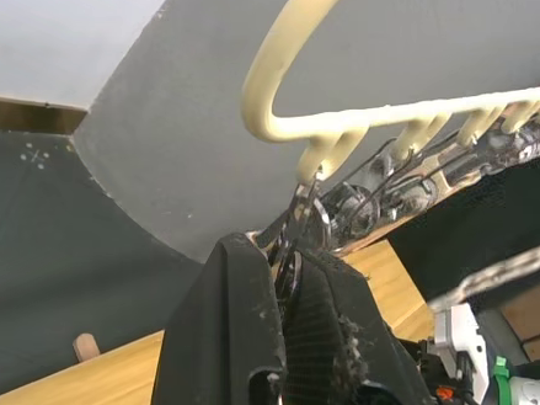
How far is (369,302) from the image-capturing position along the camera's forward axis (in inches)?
2.98

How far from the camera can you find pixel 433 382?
1.313 feet

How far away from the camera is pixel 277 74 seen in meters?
0.082

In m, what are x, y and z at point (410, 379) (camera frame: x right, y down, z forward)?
(0.019, 0.024, 0.065)

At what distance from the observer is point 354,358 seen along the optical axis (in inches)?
2.55

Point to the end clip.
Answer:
(310, 213)

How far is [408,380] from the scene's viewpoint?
0.064 m

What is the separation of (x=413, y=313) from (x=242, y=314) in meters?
0.716

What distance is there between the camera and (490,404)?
0.398 metres

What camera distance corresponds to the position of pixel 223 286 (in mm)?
73

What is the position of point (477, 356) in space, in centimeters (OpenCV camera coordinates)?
(16.6, 12.4, 39.4)

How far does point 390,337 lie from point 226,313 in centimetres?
2.4

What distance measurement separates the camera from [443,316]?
1.348 ft

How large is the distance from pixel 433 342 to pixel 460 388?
4.0cm
